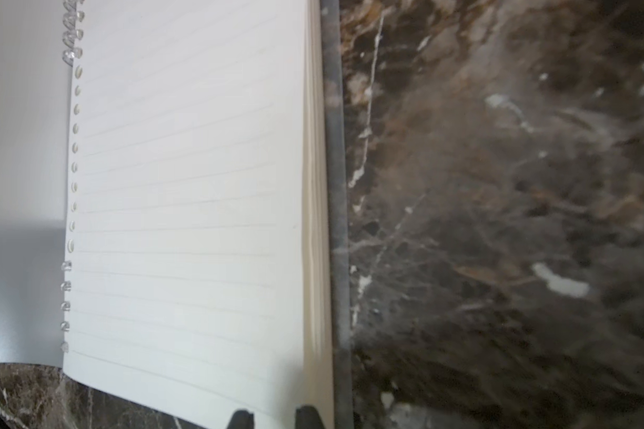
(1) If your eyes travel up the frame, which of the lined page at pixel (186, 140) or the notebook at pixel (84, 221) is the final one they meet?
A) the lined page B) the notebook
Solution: A) the lined page
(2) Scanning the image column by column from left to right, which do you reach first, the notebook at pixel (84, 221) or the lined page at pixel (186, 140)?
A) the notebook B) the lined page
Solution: A) the notebook
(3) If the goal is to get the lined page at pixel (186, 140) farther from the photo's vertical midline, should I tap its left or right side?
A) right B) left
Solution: A) right
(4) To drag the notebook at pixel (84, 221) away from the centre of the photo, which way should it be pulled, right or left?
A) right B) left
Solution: B) left
